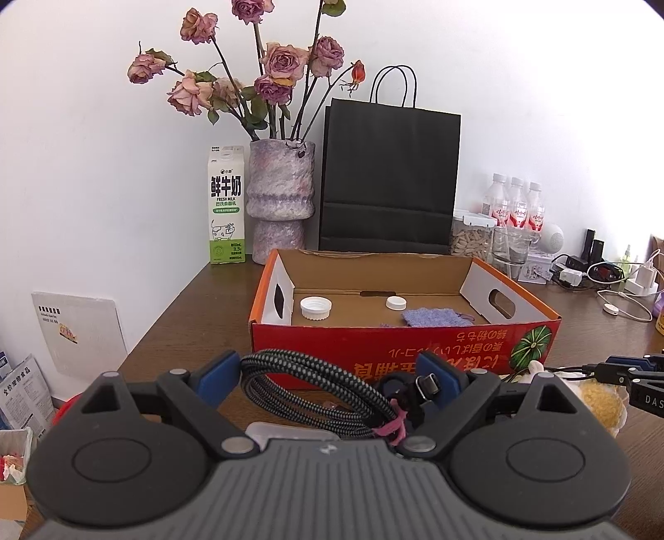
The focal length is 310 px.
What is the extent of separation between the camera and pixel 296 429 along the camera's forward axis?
0.212 m

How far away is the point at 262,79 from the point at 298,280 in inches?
12.09

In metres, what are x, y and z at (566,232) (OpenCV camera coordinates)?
(0.676, -0.129, 0.688)

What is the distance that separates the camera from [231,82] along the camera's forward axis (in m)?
0.435

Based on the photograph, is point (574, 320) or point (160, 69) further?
point (574, 320)

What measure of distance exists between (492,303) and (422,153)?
295mm

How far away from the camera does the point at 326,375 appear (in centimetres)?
12.3

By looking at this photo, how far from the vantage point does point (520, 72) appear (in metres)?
0.538

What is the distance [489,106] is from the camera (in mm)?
575

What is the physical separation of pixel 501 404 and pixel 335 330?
16.6 centimetres

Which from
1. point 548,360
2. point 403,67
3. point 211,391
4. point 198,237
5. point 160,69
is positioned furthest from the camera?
point 198,237

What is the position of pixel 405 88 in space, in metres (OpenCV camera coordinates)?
(0.162, -0.405, 0.562)

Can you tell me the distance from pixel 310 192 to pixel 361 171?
0.327 ft

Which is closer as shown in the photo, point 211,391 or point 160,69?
point 211,391

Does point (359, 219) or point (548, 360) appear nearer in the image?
point (548, 360)

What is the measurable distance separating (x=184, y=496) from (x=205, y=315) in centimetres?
37.5

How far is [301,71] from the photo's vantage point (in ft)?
1.305

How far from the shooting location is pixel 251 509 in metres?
0.040

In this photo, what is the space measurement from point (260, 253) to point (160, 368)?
33.7cm

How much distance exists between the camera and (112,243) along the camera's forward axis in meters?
0.650

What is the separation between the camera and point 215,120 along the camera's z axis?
437 millimetres

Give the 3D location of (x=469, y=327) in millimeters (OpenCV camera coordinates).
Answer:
(123, 43, 251)

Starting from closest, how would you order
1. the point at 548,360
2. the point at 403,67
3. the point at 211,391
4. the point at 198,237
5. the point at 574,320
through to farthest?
the point at 211,391 → the point at 548,360 → the point at 574,320 → the point at 403,67 → the point at 198,237
